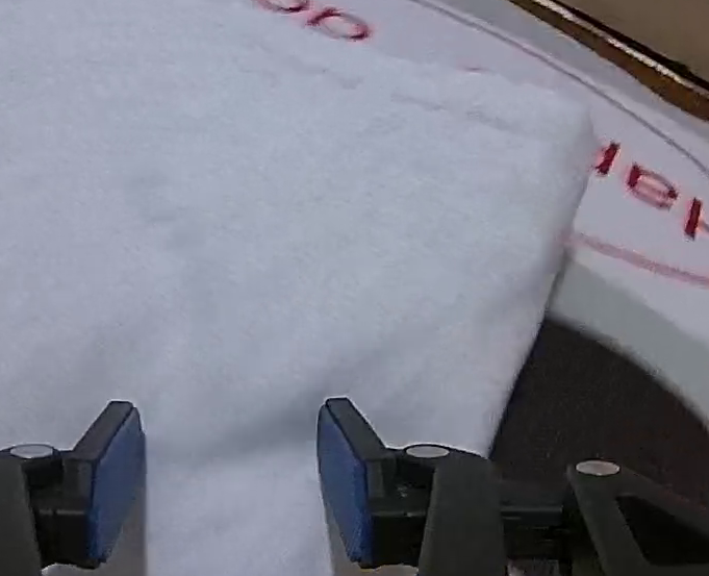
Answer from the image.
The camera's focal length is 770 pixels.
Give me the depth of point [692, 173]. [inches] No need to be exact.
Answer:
11 inches.
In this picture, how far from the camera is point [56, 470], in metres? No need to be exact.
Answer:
0.10 metres.
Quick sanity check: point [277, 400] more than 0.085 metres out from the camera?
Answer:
Yes.
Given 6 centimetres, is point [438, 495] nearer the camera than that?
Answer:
No.
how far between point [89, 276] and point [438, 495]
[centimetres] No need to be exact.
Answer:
12 centimetres.
